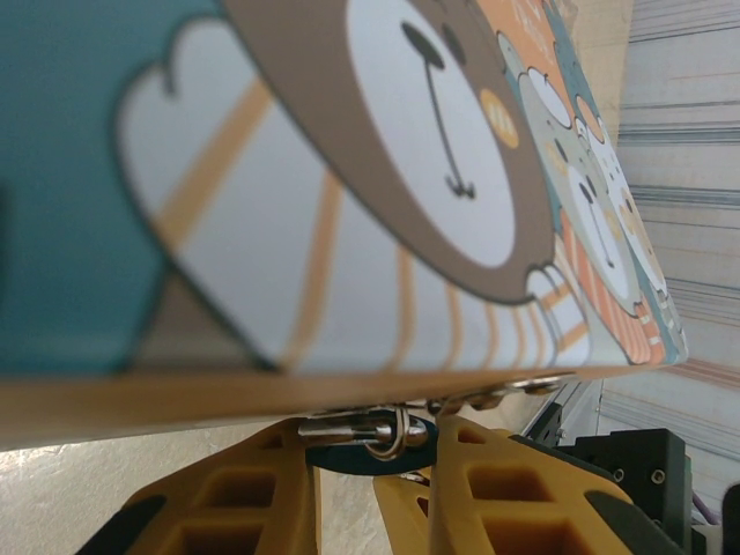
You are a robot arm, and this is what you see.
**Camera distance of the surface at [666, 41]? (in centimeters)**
50.4 centimeters

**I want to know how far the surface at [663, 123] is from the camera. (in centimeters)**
53.0 centimeters

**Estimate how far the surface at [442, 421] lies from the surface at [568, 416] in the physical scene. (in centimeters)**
55.1 centimeters

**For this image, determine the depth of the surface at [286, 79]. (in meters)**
0.050 meters

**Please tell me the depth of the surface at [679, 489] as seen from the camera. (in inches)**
6.0 inches

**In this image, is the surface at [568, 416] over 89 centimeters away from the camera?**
No

